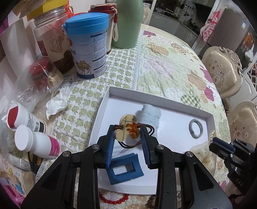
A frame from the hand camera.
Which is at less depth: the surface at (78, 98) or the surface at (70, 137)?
Comparing the surface at (78, 98) and the surface at (70, 137), the smaller distance from the camera belongs to the surface at (70, 137).
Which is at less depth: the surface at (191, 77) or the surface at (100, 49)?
Comparing the surface at (191, 77) and the surface at (100, 49), the smaller distance from the camera belongs to the surface at (100, 49).
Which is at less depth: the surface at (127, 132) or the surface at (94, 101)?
Comparing the surface at (127, 132) and the surface at (94, 101), the smaller distance from the camera belongs to the surface at (127, 132).
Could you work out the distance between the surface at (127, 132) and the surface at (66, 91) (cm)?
The 3D distance between the surface at (127, 132) and the surface at (66, 91) comes to 19.6 cm.
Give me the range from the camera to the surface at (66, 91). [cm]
The photo places the surface at (66, 91) at a depth of 21.5 cm.
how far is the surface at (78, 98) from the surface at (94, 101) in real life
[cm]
A straight line from the surface at (94, 101) to the surface at (78, 98) would be 4.4 cm long.
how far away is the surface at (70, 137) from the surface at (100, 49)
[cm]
Straight-line distance, the surface at (100, 49) to the surface at (70, 137): 21.3 cm.
